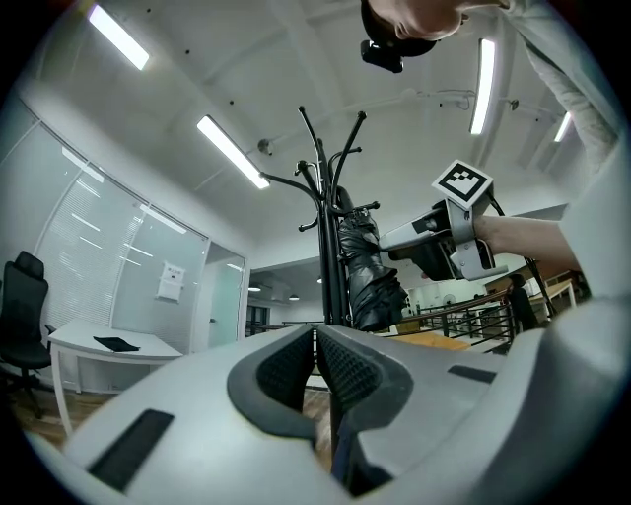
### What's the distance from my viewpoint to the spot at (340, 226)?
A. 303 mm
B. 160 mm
A

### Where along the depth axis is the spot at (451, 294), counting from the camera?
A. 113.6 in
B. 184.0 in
B

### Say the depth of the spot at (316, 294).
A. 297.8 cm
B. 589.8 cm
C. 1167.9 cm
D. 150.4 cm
B

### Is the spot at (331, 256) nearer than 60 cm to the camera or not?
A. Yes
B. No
A

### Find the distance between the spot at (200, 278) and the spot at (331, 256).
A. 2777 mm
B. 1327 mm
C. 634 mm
A

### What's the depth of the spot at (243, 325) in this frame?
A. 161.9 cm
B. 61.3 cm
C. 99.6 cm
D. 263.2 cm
D

